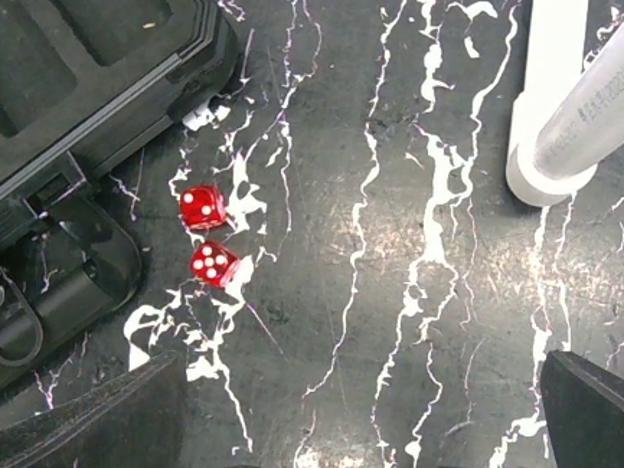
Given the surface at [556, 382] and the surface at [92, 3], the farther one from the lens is the surface at [92, 3].
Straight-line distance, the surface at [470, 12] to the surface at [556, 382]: 24 centimetres.
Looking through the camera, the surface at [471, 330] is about 30 centimetres away.
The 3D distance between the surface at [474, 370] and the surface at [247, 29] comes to 21 centimetres.
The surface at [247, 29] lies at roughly 33 centimetres from the camera.
